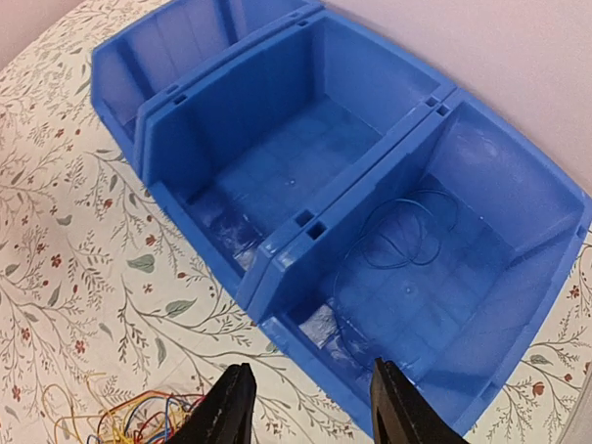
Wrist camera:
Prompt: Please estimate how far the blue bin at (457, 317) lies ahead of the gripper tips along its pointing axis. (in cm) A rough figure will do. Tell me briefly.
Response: 14 centimetres ahead.

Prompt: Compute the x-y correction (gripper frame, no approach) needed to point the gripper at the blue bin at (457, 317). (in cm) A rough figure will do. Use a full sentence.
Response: Move the gripper 13 centimetres to the right and 12 centimetres down.

